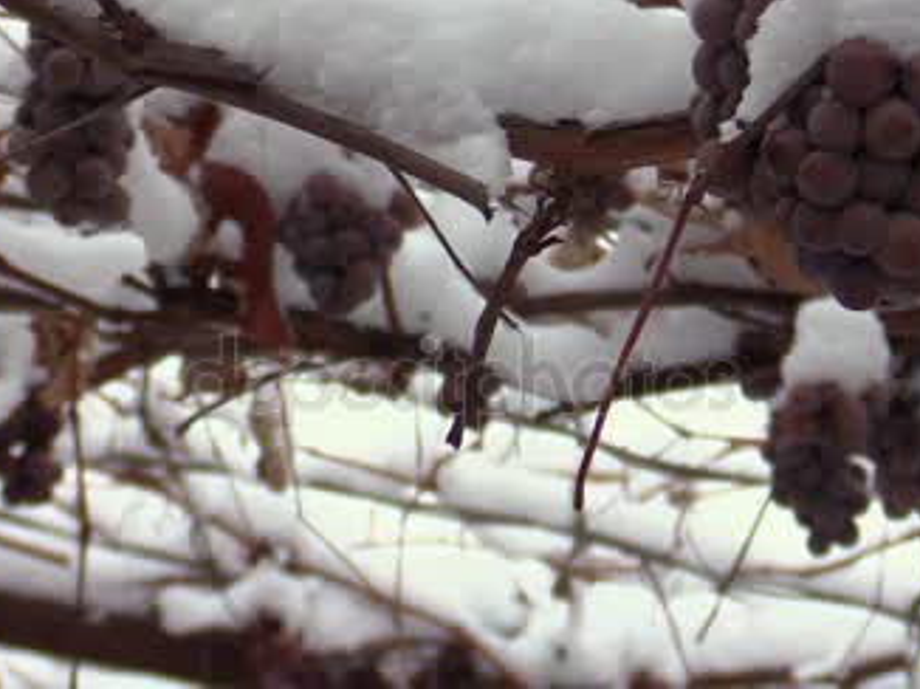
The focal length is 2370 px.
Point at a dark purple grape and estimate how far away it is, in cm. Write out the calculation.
Pixel: (80, 145)
Endpoints: (60, 43), (88, 224)
Size in the image = sqrt((88 - 60)^2 + (224 - 43)^2) = 183 px
True size: about 8.0 cm
Distance from the camera = focal length * true size / size in the image = 2370 * 8.0 / 183 = 103.6 cm
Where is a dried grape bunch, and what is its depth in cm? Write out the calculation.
Pixel: (873, 170)
Endpoints: (836, 297), (910, 57)
Size in the image = sqrt((910 - 836)^2 + (297 - 57)^2) = 251 px
True size: about 6.5 cm
Distance from the camera = focal length * true size / size in the image = 2370 * 6.5 / 251 = 61.4 cm
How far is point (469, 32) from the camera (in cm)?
70.8
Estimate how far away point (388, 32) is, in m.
0.705
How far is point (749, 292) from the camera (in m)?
1.250
